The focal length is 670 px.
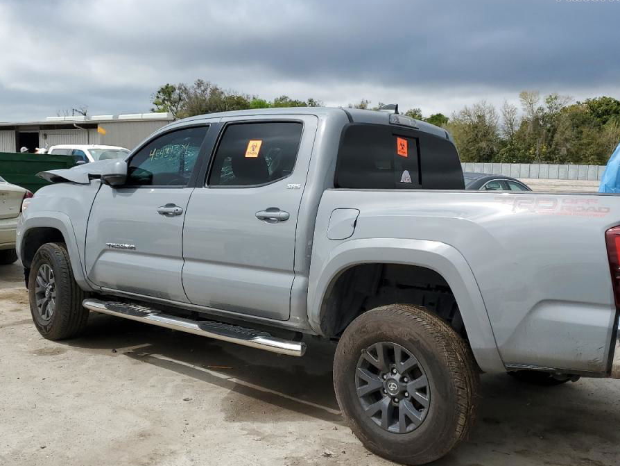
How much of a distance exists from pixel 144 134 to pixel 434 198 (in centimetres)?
3673

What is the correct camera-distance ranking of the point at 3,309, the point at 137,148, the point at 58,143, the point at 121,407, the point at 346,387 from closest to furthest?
the point at 346,387 → the point at 121,407 → the point at 137,148 → the point at 3,309 → the point at 58,143

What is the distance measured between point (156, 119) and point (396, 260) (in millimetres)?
36618

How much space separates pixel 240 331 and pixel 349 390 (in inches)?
39.0

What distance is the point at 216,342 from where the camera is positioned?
244 inches

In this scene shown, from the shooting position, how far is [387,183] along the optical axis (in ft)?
15.1

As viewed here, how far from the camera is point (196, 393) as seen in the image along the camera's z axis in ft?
15.8

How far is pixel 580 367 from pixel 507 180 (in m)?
10.4

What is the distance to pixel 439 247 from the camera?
345cm

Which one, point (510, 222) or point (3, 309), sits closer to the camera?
point (510, 222)

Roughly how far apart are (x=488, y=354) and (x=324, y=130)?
1.75 meters

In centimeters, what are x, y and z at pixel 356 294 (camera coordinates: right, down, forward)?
(29, 39, 422)

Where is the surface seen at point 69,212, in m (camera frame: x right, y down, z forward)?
(-2.05, -0.17, 5.82)

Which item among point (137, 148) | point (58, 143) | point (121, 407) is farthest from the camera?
point (58, 143)

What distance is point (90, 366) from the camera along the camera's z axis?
5395 millimetres

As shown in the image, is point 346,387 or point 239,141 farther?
point 239,141

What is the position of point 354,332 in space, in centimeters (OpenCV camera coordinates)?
(25, 56, 376)

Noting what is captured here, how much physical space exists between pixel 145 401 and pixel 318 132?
7.20 feet

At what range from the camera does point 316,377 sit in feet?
17.3

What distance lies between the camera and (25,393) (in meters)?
4.74

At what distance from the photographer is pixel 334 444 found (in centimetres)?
395

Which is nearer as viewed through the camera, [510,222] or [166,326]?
[510,222]

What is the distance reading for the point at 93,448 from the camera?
3838mm
